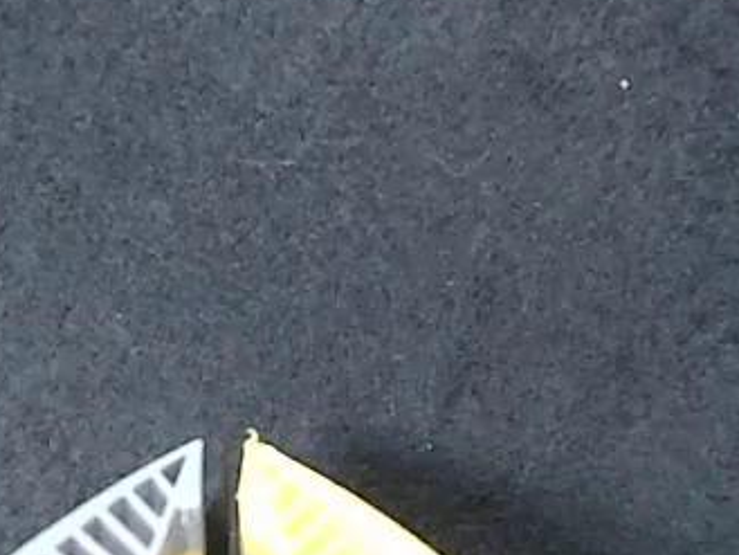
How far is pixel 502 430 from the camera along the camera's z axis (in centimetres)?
14.1

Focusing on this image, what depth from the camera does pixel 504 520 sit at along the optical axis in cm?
13.9

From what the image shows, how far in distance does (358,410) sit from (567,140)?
0.156 feet

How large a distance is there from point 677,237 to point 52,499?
0.310 ft

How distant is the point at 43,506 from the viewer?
0.14 m

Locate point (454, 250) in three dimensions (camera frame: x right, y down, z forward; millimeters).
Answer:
(12, -4, 145)

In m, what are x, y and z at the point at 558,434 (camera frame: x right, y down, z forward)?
(0.025, 0.021, 0.140)

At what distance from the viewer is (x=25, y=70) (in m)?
0.15

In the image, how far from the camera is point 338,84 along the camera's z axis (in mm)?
151

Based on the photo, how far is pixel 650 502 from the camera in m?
0.14

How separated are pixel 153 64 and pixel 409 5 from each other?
1.53 inches

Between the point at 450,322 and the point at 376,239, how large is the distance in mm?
16

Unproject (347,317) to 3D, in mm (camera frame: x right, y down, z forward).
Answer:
(-3, 6, 145)

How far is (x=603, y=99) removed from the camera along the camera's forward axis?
147mm

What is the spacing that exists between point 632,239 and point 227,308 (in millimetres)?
57

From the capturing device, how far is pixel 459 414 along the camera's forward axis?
5.57 inches

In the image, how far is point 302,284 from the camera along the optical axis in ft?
0.48

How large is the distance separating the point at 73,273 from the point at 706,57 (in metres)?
0.10
